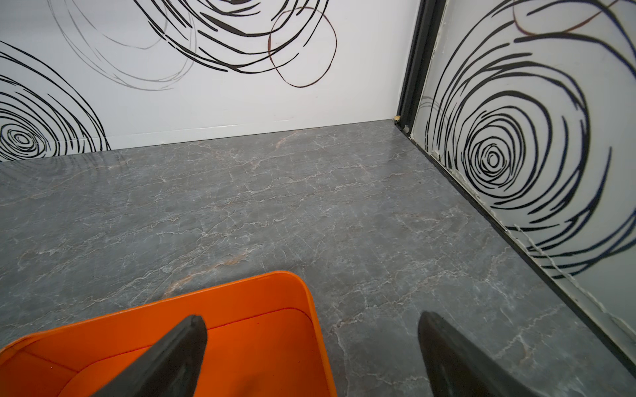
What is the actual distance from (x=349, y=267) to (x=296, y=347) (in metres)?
0.082

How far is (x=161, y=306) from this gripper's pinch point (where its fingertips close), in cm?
10.5

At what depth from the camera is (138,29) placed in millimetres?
356

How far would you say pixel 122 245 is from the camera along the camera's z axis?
25.0 centimetres

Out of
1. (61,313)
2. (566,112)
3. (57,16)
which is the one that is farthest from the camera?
(57,16)

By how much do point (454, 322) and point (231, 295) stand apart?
0.575 feet

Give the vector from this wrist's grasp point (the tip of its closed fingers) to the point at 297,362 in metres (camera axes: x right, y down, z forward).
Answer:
(-0.009, 0.061, 0.067)

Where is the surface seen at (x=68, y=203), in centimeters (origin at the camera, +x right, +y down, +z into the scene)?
(-33.6, 0.8, 30.8)

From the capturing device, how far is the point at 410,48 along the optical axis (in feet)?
1.356

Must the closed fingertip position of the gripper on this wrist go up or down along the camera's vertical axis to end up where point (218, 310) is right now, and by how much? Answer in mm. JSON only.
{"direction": "down", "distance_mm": 27}

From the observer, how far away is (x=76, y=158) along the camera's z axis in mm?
397

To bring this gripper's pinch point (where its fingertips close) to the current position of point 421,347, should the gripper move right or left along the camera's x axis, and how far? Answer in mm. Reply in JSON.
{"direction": "right", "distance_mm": 48}

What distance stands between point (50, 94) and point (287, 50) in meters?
0.425

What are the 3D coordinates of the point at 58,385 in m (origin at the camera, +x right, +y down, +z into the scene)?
(-0.171, 0.119, 0.150)

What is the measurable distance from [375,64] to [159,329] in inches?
18.94

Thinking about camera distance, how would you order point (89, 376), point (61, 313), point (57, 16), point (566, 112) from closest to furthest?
point (89, 376) → point (61, 313) → point (566, 112) → point (57, 16)

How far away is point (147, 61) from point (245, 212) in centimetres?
32.6

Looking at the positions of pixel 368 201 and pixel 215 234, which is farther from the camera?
pixel 368 201

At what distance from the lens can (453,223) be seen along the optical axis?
25.2 cm

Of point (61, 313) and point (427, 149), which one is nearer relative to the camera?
point (61, 313)

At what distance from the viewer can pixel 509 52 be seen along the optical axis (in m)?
0.269

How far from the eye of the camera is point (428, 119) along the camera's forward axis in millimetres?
439

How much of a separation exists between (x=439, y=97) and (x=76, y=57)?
0.621 m

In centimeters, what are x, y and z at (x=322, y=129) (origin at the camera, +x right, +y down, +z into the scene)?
(2.3, -12.5, 43.5)

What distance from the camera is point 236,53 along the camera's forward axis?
1.277ft

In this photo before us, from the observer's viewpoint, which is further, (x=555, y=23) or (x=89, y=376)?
(x=555, y=23)

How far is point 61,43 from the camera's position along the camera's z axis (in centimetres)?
35.5
